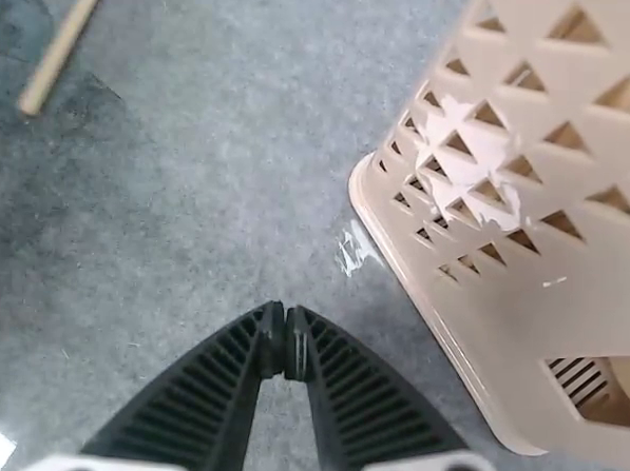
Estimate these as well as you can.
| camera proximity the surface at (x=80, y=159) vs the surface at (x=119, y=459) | the surface at (x=119, y=459) |
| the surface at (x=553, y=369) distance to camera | 14.3cm |
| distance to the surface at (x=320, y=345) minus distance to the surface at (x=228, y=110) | -9.8cm |
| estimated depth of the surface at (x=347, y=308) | 19.8cm |
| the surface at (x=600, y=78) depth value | 8.4cm |
